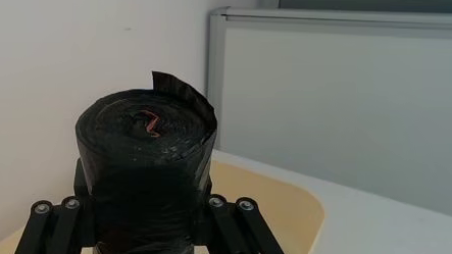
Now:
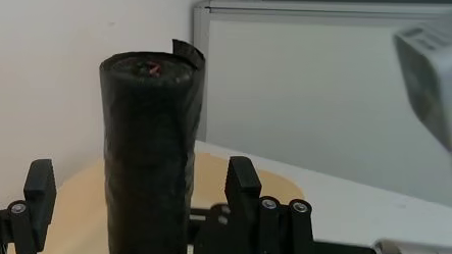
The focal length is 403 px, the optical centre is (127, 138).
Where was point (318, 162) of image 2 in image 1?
[334, 173]
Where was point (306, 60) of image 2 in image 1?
[324, 69]
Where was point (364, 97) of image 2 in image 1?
[383, 107]
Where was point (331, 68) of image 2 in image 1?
[349, 78]
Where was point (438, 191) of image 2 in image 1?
out of view
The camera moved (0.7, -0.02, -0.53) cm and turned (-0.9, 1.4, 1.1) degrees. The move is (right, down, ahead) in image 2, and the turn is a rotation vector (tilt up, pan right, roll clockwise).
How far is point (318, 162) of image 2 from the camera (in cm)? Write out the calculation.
Same point in image 1: (334, 173)
Lens distortion: small
With the camera's turn undone = (334, 173) rotated by (0.9, -1.4, -1.1) degrees = (322, 162)
Parallax in x = 322 - 318 = 4 px, too small to triangulate
Depth by eye ≈ 84.9 cm
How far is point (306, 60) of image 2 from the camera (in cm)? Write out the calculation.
Same point in image 1: (324, 69)
Lens distortion: small
With the camera's turn undone = (324, 69) rotated by (0.9, -1.4, -1.1) degrees = (311, 60)
Parallax in x = 311 - 306 = 5 px, too small to triangulate
Depth by eye ≈ 77.2 cm
